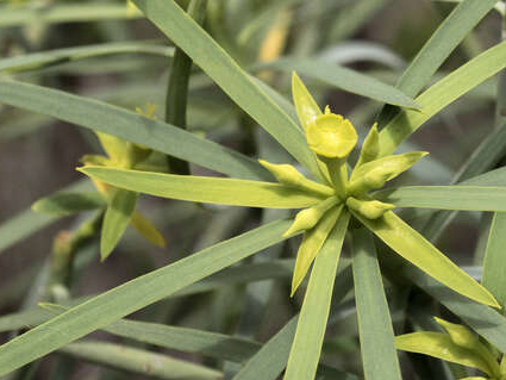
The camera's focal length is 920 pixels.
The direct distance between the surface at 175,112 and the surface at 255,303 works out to 2 in.
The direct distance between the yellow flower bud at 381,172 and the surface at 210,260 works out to 1 in.
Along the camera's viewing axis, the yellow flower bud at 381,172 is 5 in out.
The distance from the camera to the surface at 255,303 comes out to 7 in.
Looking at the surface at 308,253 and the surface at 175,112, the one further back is the surface at 175,112.
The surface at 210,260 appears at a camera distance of 5 in.
